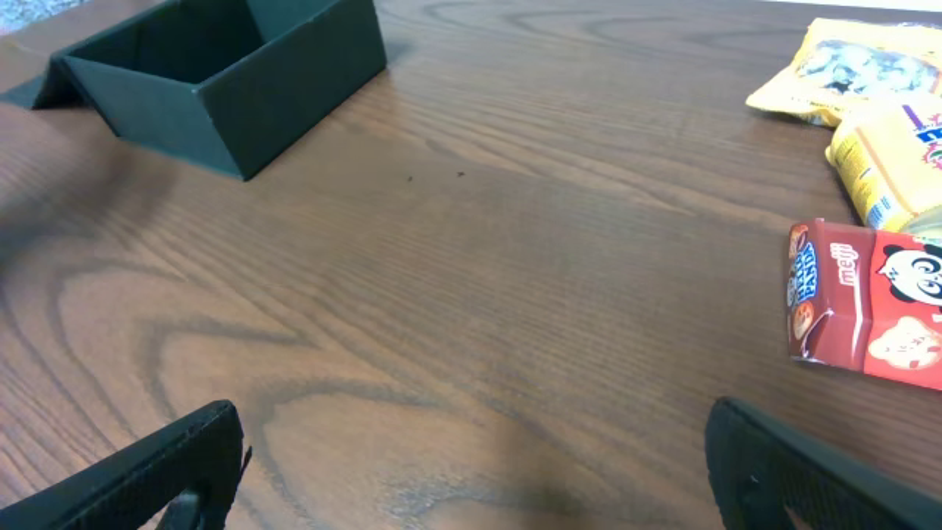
> please estimate depth for the red carton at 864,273
Answer in centimetres. Return JSON.
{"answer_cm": 20.5}
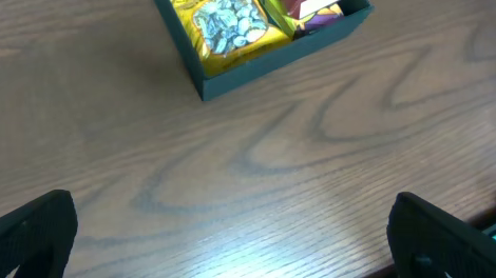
> please estimate depth for the yellow snack bag at 232,35
Answer in centimetres. Return JSON.
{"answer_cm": 39.0}
